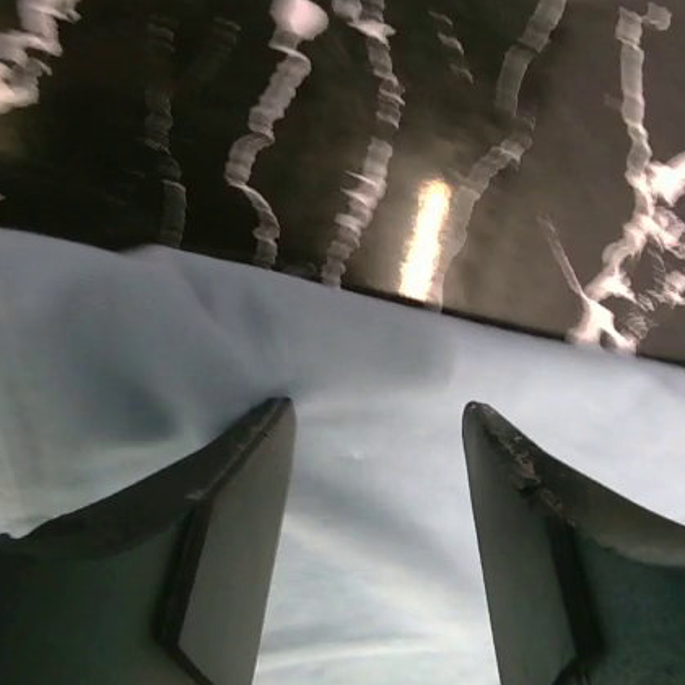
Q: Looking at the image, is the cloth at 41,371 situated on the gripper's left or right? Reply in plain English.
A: left
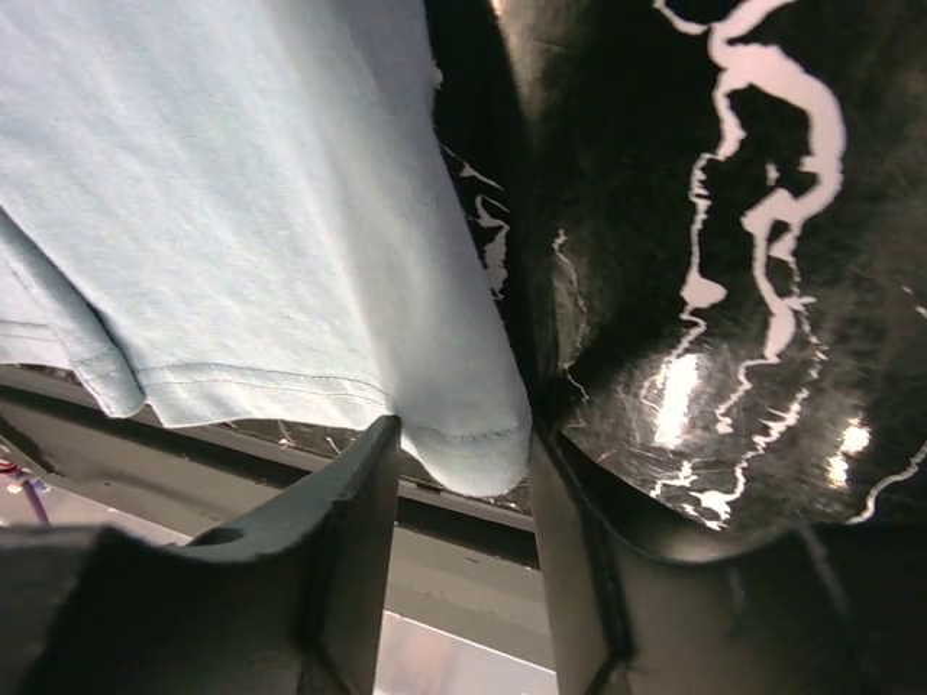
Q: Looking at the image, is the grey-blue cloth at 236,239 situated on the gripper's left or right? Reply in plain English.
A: left
